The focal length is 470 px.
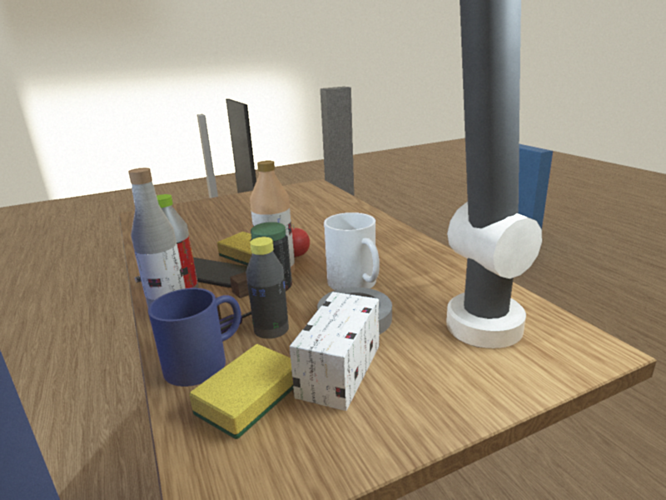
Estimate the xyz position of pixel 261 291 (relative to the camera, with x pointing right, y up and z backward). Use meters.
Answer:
(-0.097, -0.056, -0.635)

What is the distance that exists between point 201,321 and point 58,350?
2.030 meters

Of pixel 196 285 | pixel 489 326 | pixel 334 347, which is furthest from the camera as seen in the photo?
pixel 196 285

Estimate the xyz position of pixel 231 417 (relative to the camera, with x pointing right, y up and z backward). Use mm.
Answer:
(-106, -174, -485)

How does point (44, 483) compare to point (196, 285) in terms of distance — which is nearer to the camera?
point (196, 285)

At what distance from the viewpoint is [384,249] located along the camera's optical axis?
93.4 cm

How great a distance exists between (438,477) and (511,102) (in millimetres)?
399

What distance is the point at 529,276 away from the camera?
2.658m

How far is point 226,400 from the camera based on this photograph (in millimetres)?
507

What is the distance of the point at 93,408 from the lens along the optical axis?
1.822 meters

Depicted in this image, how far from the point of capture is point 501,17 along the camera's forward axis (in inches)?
18.29

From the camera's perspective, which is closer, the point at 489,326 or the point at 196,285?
the point at 489,326

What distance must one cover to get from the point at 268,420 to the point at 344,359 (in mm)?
113

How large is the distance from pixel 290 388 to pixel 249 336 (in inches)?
5.55

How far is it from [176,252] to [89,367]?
5.511 feet

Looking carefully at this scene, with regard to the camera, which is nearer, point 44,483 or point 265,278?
point 265,278

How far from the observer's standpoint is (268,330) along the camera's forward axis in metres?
0.660

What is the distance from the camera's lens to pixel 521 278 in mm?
2635

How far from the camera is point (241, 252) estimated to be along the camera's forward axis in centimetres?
88.8

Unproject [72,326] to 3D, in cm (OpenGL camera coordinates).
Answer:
(-133.3, -38.9, -238.8)

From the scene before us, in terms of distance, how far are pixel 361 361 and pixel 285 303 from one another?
15.5cm

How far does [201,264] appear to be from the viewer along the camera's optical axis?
888mm

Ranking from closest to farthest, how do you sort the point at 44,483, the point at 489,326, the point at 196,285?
1. the point at 489,326
2. the point at 196,285
3. the point at 44,483
